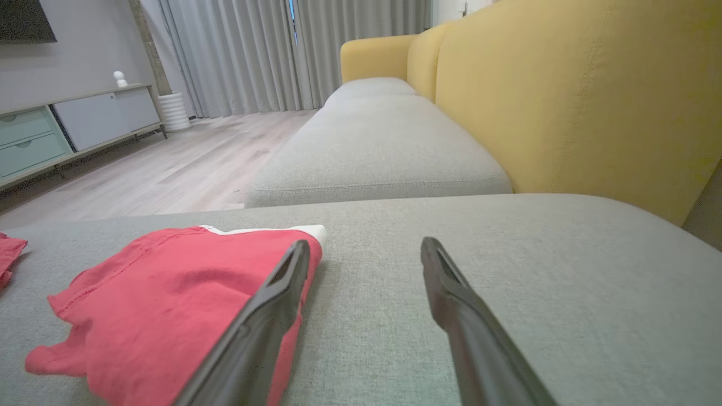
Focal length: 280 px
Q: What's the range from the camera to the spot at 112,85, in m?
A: 2.41m
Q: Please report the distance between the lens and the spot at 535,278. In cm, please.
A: 23cm
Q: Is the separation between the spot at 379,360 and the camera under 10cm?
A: no
